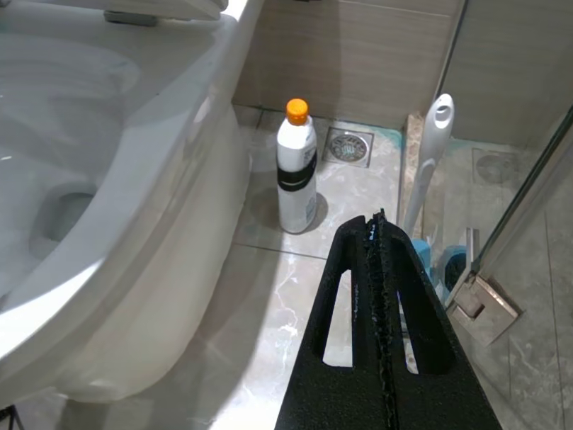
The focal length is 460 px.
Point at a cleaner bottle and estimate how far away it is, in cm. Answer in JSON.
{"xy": [296, 139], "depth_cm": 66.4}
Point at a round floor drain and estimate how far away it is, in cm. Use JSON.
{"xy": [346, 146], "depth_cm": 95.9}
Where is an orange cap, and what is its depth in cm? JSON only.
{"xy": [296, 108], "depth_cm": 64.2}
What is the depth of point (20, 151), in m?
0.563
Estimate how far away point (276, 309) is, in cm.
76.7
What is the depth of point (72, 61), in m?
0.494
